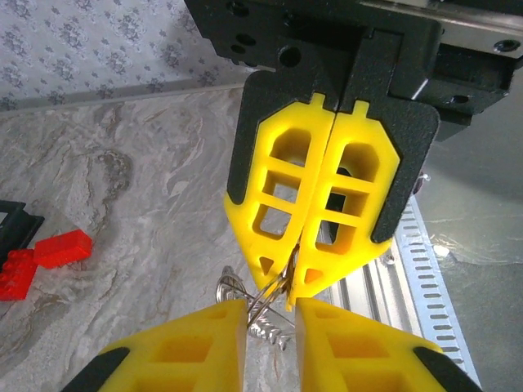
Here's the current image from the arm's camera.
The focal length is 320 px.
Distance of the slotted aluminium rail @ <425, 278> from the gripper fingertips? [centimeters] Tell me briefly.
Around 33.3 cm, I'd say.

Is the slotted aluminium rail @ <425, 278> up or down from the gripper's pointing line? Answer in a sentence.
Go down.

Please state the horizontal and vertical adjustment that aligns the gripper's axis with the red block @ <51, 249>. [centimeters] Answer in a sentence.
Move the gripper 28.1 cm left and 16.7 cm down.

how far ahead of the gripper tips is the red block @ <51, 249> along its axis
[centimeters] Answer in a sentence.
That'd be 26.9 cm.

